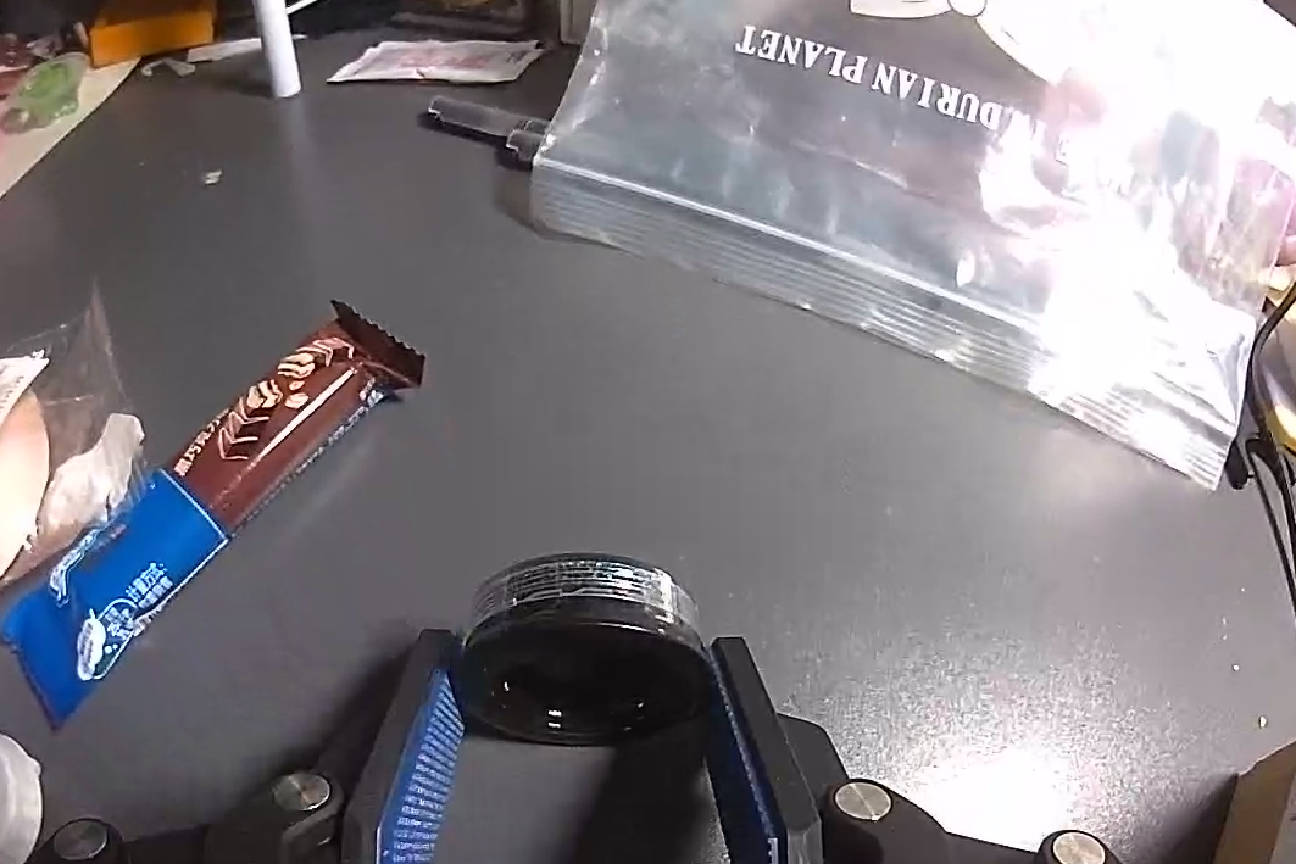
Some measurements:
the black jar at [580, 652]_width:
3.5 centimetres
distance camera to the counter at [818, 488]:
15.9 centimetres
the black jar at [580, 652] camera range:
10.7 centimetres
